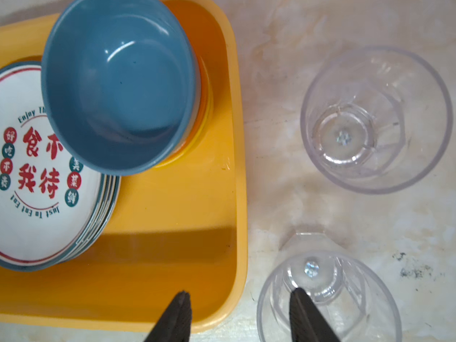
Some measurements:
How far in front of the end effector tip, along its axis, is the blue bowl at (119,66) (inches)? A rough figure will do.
Approximately 6 in
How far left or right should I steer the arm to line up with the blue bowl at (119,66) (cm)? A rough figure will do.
Left 10 cm
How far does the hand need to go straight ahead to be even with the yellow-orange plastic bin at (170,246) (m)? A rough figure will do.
Approximately 0.13 m
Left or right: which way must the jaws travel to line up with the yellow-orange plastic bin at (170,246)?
Left
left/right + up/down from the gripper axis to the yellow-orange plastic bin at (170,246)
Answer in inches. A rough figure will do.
Left 3 in, down 4 in
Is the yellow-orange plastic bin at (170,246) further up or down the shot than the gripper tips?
Up
